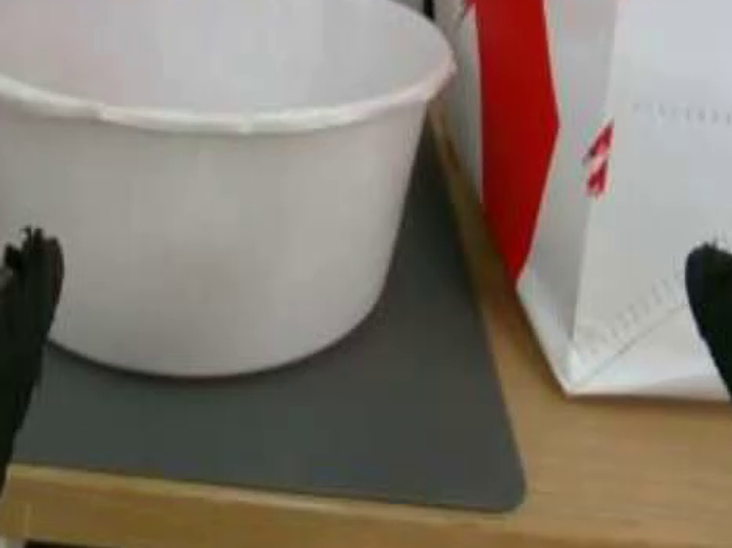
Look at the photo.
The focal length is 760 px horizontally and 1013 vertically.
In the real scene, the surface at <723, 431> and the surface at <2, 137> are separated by 31 cm, point to point.
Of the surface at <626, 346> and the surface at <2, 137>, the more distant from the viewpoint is the surface at <626, 346>.
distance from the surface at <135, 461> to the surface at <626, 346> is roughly 20 cm
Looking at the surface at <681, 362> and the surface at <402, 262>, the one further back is the surface at <402, 262>.
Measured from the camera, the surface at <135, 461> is 27 cm away.
